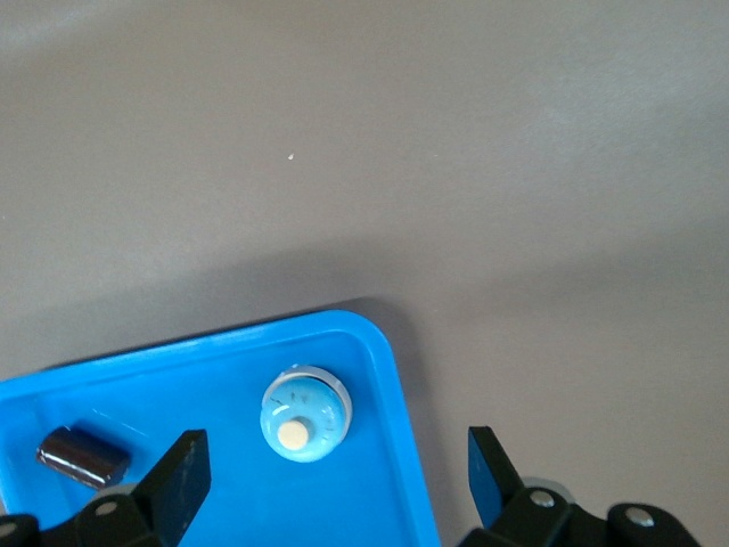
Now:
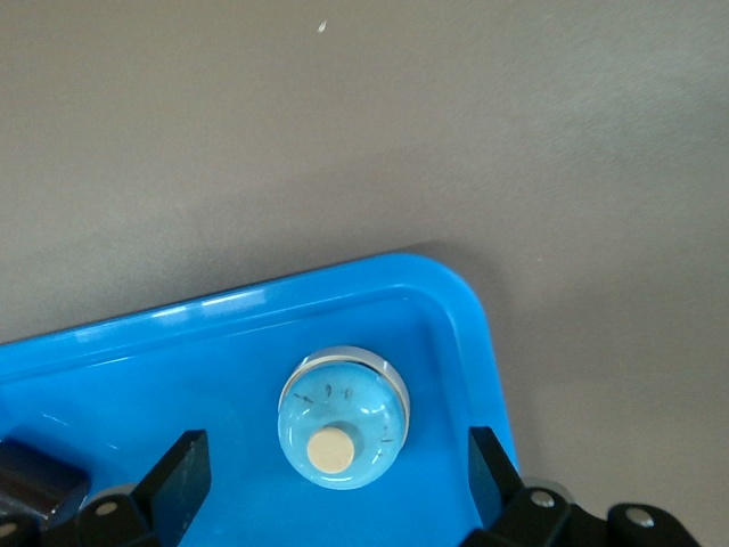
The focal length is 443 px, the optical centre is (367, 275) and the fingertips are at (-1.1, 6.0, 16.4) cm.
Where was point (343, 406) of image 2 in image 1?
[302, 407]
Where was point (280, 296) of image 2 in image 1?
[263, 335]
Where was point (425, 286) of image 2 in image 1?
[353, 332]
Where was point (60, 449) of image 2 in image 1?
[109, 436]
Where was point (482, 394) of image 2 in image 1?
[391, 401]
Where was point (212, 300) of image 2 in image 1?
[216, 336]
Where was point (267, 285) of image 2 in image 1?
[253, 328]
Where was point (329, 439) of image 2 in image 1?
[292, 428]
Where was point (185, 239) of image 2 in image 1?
[200, 292]
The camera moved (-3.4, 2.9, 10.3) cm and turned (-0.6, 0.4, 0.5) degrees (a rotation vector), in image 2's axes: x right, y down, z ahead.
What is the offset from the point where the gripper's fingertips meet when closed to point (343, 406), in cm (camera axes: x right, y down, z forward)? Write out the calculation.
Match in image 1: (302, 407)
Lens distortion: small
With the camera's turn undone = (302, 407) rotated by (0.6, -0.4, -0.5) degrees = (300, 403)
Shift in x = 300 - 343 = -43 px
Pixels from centre = 300 - 367 = -67 px
Depth = (focal length * move right - pixels from centre * move ahead) / shift = (443 * (-3.4) - (-67) * 10.3) / (-43) = (-1506.2 - (-690.1)) / (-43) = -816.1 / (-43) = 19.0 cm
Right of the camera = (x - centre x) * depth / focal length = (343 - 367) * 19.0 / 443 = -1.0 cm
Down from the camera = (y - centre y) * depth / focal length = (406 - 275) * 19.0 / 443 = 5.6 cm
Offset = (right, down, depth) - fingertips = (-1.0, 5.6, 19.0) - (-1.1, 6.0, 16.4) = (0.1, -0.4, 2.6) cm
Between the fingers? no
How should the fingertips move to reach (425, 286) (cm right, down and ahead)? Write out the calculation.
Match in image 1: (353, 332)
Lens distortion: small
With the camera's turn undone = (353, 332) rotated by (0.6, -0.4, -0.5) degrees = (350, 327)
Shift in x = 350 - 425 = -75 px
Pixels from centre = 350 - 367 = -17 px
Depth = (focal length * move right - pixels from centre * move ahead) / shift = (443 * (-3.4) - (-17) * 10.3) / (-75) = (-1506.2 - (-175.1)) / (-75) = -1331.1 / (-75) = 17.7 cm
Right of the camera = (x - centre x) * depth / focal length = (425 - 367) * 17.7 / 443 = 2.3 cm
Down from the camera = (y - centre y) * depth / focal length = (286 - 275) * 17.7 / 443 = 0.4 cm
Offset = (right, down, depth) - fingertips = (2.3, 0.4, 17.7) - (-1.1, 6.0, 16.4) = (3.4, -5.6, 1.3) cm
Between the fingers? no
